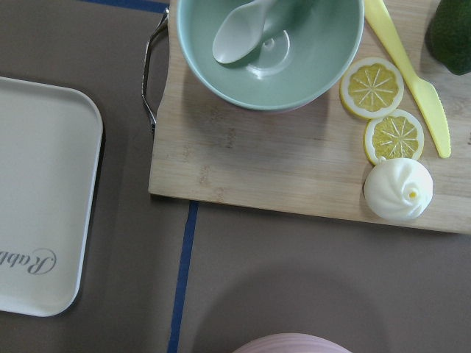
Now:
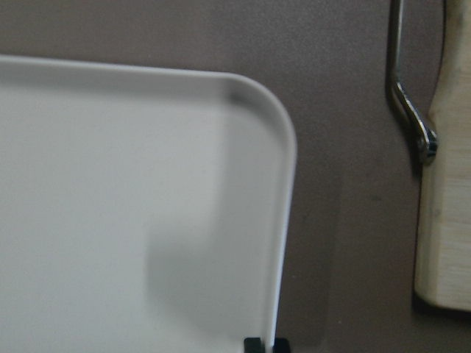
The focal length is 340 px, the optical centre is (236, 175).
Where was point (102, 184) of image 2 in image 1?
[4, 136]
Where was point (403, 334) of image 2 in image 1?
[142, 207]
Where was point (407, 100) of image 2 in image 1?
[147, 105]
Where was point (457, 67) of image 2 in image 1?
[164, 93]
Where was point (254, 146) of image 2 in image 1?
[81, 122]
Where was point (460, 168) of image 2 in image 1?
[162, 136]
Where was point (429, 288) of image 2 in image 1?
[149, 186]
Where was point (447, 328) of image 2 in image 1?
[160, 205]
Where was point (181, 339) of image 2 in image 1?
[44, 212]
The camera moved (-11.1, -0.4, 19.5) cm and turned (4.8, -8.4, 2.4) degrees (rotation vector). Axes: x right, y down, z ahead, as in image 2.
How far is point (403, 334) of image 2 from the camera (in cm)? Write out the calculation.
Same point in image 1: (142, 207)
Lens distortion: small
Corrected for the turn = (142, 207) rotated by (-4.8, 8.4, -2.4) degrees = (195, 238)
Disparity in x = 195 - 403 = -208 px
Pixels from centre = 195 - 236 = -41 px
Depth = (focal length · move right - pixels from centre · move ahead) / disparity = (340 · (-11.1) - (-41) · 19.5) / (-208) = (-3774 - (-799.5)) / (-208) = -2974.5 / (-208) = 14.3 cm
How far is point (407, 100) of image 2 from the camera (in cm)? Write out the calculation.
Same point in image 1: (147, 105)
Lens distortion: small
Corrected for the turn = (147, 105) rotated by (-4.8, 8.4, -2.4) degrees = (197, 138)
Disparity in x = 197 - 407 = -210 px
Pixels from centre = 197 - 236 = -39 px
Depth = (focal length · move right - pixels from centre · move ahead) / disparity = (340 · (-11.1) - (-39) · 19.5) / (-210) = (-3774 - (-760.5)) / (-210) = -3013.5 / (-210) = 14.3 cm
